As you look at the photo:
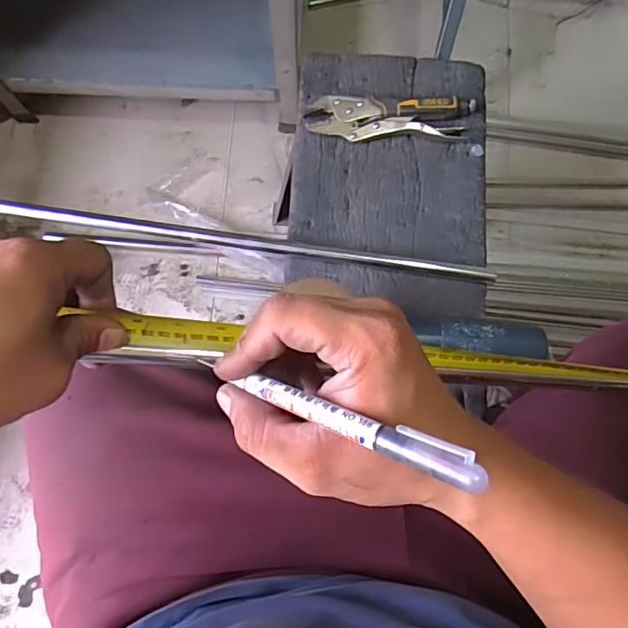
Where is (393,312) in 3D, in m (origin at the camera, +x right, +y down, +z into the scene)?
(0.038, -0.001, 0.240)

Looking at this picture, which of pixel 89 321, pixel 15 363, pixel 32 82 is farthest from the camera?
pixel 32 82

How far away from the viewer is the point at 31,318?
226 millimetres

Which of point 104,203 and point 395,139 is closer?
point 395,139

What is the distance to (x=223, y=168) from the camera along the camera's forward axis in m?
1.06

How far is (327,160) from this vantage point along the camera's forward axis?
0.65 m

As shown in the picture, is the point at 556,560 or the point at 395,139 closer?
the point at 556,560

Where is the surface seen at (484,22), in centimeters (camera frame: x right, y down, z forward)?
(38.3, -65.3, 113.1)

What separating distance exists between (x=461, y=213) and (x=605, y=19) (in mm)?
831

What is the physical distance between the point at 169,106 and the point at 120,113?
104mm

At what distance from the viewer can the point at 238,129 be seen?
1076mm

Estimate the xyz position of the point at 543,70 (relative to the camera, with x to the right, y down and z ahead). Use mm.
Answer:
(508, -539, 1115)

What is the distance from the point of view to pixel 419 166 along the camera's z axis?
25.45 inches

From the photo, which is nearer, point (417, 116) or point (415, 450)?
point (415, 450)

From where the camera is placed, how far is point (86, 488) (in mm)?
432

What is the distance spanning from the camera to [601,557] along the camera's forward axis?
0.24 m

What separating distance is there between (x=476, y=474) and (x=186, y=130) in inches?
41.46

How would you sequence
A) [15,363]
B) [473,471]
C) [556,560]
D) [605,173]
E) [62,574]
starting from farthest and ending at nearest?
[605,173]
[62,574]
[556,560]
[15,363]
[473,471]

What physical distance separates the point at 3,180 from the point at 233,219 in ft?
1.59

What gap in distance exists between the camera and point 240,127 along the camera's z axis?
107.6cm

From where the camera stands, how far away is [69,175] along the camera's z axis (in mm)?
1052

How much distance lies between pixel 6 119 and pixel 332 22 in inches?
29.25

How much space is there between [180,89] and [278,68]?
0.640ft
